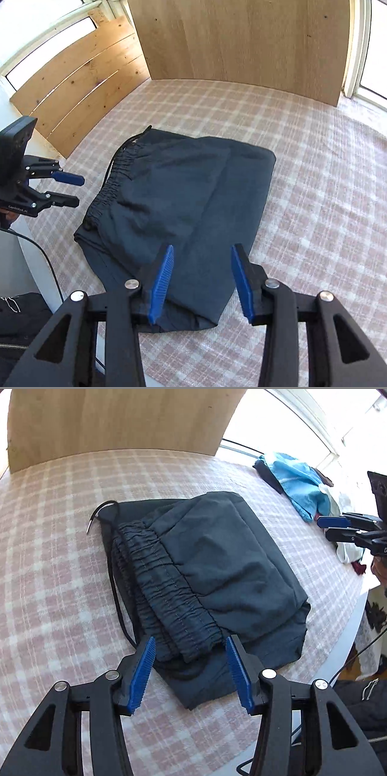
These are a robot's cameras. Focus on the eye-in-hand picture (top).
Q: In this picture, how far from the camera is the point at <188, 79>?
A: 52.2 centimeters.
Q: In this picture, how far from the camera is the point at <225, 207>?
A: 25.2 centimeters.
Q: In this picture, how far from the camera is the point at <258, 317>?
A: 6.0 centimeters.
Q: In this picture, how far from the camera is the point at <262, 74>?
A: 39.0 centimeters.
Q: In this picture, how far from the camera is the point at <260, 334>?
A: 18.0 centimeters.
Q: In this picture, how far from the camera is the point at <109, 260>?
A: 26.2 centimeters.
